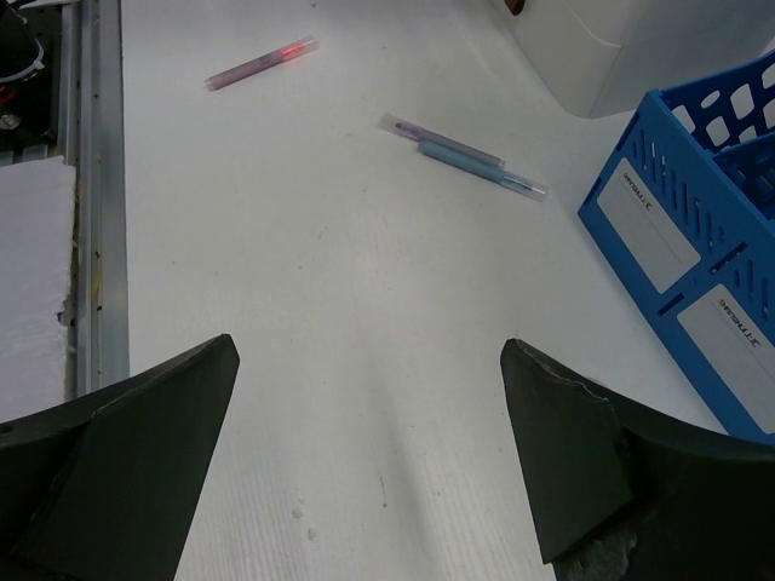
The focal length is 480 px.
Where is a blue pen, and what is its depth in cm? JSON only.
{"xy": [504, 178], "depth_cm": 40.4}
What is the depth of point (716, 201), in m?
0.264
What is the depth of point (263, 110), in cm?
45.0
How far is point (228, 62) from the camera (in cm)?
48.1
